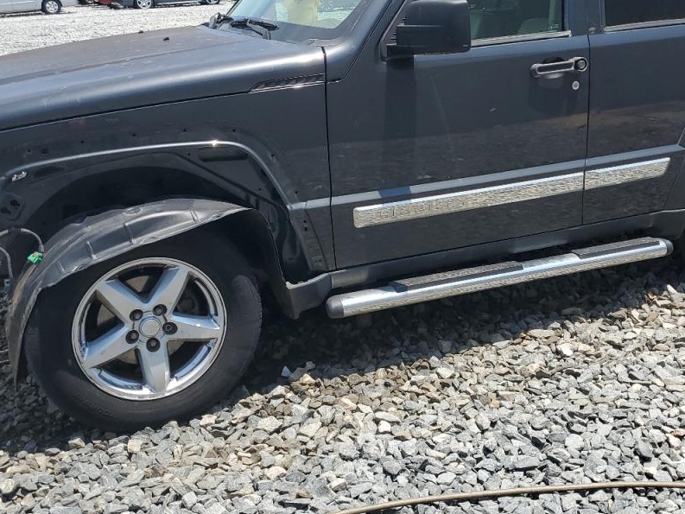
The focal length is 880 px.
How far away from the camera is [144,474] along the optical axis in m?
3.64

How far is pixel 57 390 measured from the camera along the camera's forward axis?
3711 millimetres

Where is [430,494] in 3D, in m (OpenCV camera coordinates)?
(0.34, 0.92, 3.42)

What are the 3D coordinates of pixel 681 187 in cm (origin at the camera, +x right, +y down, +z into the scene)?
(187, -38, 471)

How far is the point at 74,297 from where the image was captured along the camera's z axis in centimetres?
364

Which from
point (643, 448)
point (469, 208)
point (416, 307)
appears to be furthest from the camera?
point (416, 307)

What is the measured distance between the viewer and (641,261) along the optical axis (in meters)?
4.97

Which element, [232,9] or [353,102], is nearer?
[353,102]

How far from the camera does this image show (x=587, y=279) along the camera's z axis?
5298 millimetres

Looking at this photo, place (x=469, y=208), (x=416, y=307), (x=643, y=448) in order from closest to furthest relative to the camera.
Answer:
1. (x=643, y=448)
2. (x=469, y=208)
3. (x=416, y=307)

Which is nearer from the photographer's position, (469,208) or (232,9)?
(469,208)

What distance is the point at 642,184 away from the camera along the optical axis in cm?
462

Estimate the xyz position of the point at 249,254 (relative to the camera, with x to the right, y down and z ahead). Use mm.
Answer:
(-431, -13, 4111)

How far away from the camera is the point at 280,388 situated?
4.21 meters

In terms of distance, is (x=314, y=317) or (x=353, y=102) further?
(x=314, y=317)

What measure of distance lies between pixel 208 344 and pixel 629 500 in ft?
6.17

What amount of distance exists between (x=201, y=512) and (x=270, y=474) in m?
0.34

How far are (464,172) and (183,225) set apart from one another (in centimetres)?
138

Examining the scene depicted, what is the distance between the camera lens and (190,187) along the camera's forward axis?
3889 millimetres

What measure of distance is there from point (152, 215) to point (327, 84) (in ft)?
3.09

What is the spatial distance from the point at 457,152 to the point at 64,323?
1.91m

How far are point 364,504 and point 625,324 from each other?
2.06 m

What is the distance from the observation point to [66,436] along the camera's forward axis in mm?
3962
